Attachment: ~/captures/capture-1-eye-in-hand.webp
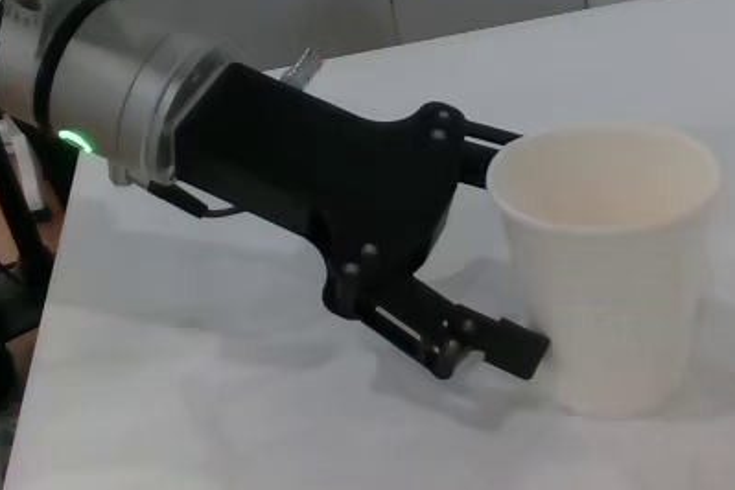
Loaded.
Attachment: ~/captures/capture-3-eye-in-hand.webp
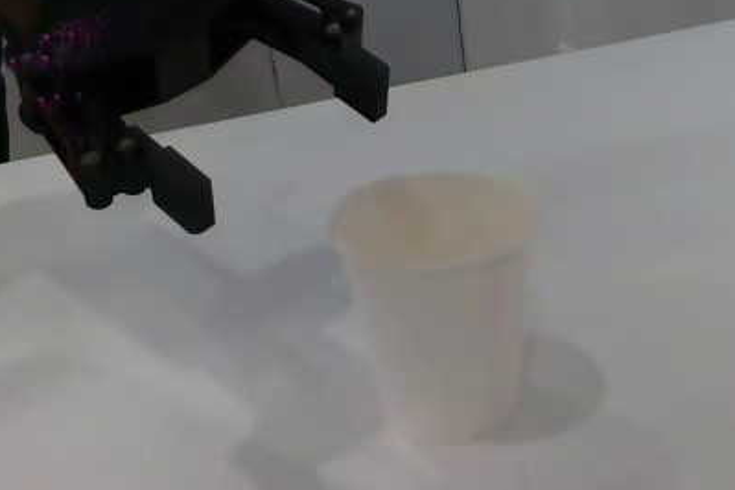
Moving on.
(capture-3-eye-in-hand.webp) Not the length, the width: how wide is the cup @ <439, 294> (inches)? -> 2.4
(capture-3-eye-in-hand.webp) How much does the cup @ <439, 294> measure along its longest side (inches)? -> 3.9
